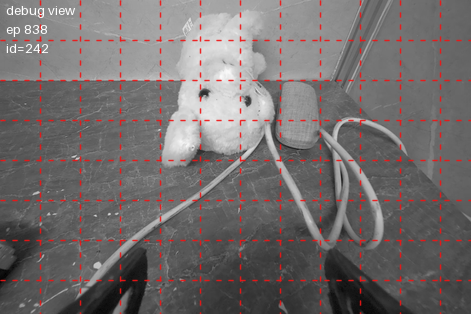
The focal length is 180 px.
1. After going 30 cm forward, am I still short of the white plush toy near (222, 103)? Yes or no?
No.
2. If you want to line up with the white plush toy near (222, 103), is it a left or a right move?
left
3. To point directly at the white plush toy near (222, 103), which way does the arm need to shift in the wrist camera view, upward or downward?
up
